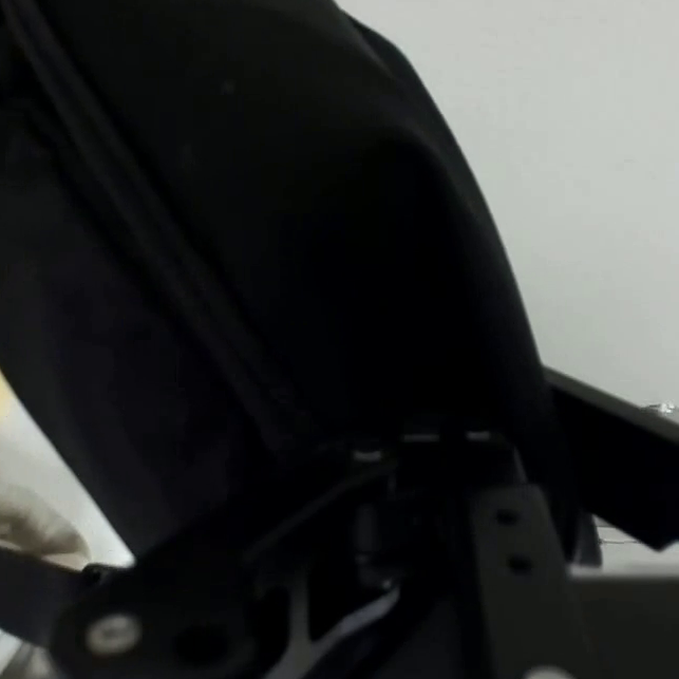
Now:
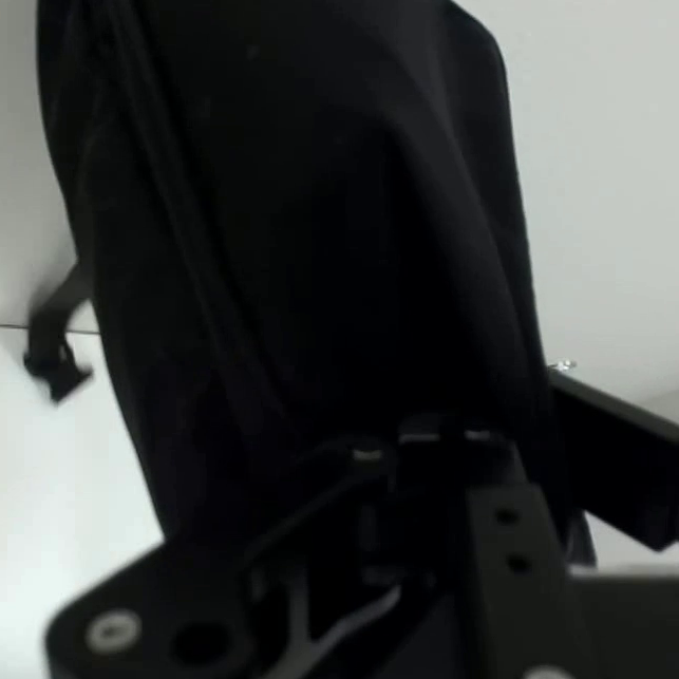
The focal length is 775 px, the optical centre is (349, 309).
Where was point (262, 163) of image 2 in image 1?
moved
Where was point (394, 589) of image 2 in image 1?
on the gripper
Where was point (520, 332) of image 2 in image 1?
on the gripper
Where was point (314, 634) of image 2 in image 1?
on the gripper
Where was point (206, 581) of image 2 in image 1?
on the gripper
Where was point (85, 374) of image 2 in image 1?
hidden
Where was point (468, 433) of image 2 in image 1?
on the gripper
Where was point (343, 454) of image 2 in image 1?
on the gripper
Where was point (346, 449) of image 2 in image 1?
on the gripper
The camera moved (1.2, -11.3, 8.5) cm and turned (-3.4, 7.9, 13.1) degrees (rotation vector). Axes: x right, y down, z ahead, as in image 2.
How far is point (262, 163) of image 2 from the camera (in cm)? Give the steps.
Match in image 1: it moved, so can't triangulate
Depth: about 14.0 cm
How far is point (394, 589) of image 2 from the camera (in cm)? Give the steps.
Match in image 1: it moves with the camera, so can't triangulate
Depth: about 12.6 cm
